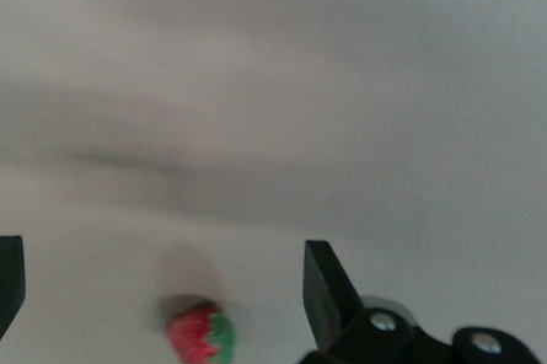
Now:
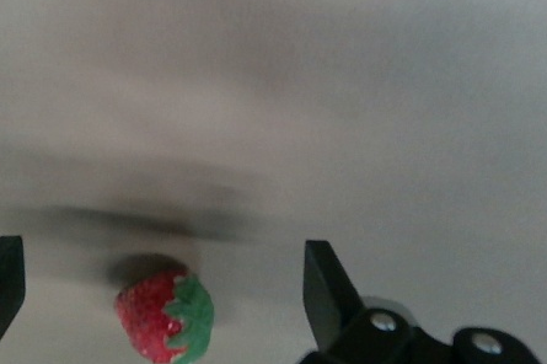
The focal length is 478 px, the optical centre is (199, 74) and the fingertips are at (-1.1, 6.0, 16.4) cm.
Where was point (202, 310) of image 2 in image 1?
[228, 337]
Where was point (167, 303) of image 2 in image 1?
[205, 335]
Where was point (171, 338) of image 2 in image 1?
[209, 358]
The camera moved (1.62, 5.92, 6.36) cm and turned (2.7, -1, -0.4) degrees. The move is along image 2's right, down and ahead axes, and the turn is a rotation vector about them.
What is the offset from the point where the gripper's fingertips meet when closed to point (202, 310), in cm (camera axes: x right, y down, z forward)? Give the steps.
Same point in image 1: (228, 337)
Lens distortion: small
Without the rotation = (228, 337) rotated by (-2.7, 1, 0.4) degrees = (235, 368)
Shift in y = 368 - 310 = 58 px
Pixels from centre = 368 - 74 = 294 px
Depth = (focal length * move down - pixels from centre * move ahead) / shift = (478 * 5.92 - 294 * 6.36) / 58 = (2829.76 - 1869.84) / 58 = 959.92 / 58 = 16.6 cm
Right of the camera = (x - centre x) * depth / focal length = (202 - 199) * 16.6 / 478 = 0.1 cm
Down from the camera = (y - centre y) * depth / focal length = (310 - 74) * 16.6 / 478 = 8.2 cm
Offset = (right, down, depth) - fingertips = (0.1, 8.2, 16.6) - (-1.1, 6.0, 16.4) = (1.2, 2.2, 0.2) cm
Between the fingers? no
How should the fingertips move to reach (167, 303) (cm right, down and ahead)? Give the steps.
Same point in image 1: (205, 335)
Lens distortion: small
Without the rotation = (205, 335) rotated by (-2.7, 1, 0.4) degrees = (212, 365)
Shift in y = 365 - 303 = 62 px
Pixels from centre = 365 - 74 = 291 px
Depth = (focal length * move down - pixels from centre * move ahead) / shift = (478 * 5.92 - 291 * 6.36) / 62 = (2829.76 - 1850.76) / 62 = 979 / 62 = 15.8 cm
Right of the camera = (x - centre x) * depth / focal length = (167 - 199) * 15.8 / 478 = -1.1 cm
Down from the camera = (y - centre y) * depth / focal length = (303 - 74) * 15.8 / 478 = 7.6 cm
Offset = (right, down, depth) - fingertips = (-1.1, 7.6, 15.8) - (-1.1, 6.0, 16.4) = (0.0, 1.6, -0.6) cm
Between the fingers? maybe
